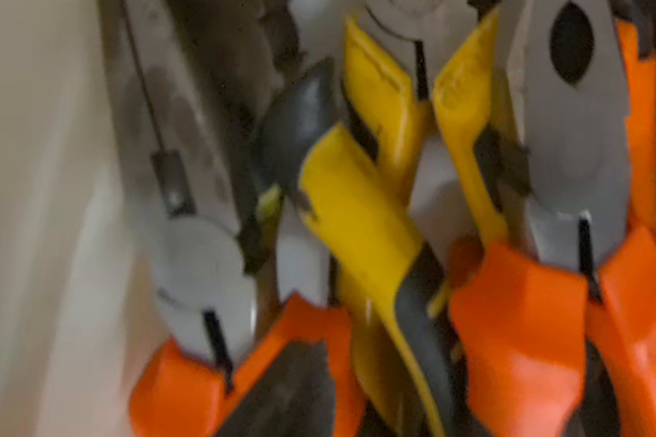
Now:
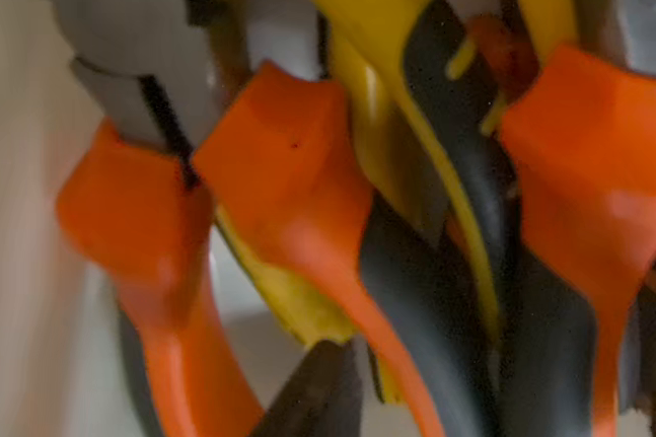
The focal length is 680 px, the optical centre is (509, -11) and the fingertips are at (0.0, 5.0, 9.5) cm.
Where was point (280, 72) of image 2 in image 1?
[302, 301]
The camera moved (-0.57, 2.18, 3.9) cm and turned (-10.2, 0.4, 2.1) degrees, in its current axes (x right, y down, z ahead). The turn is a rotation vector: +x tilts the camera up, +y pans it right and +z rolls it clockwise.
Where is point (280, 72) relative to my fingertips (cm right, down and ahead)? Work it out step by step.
Same point in image 1: (302, 301)
Lens distortion: small, but non-square pixels can throw off triangulation
Depth ≈ 9.4 cm
Right of the camera = (x - centre x) · depth / focal length = (280 - 509) · 9.4 / 680 = -3.2 cm
Down from the camera = (y - centre y) · depth / focal length = (72 - (-11)) · 9.4 / 680 = 1.1 cm
From the fingertips = (right, down, depth) - fingertips = (-3.2, 1.1, 9.4) - (0.0, 5.0, 9.5) = (-3.2, -3.9, -0.1) cm
If I closed now, would that point be between the fingertips? no
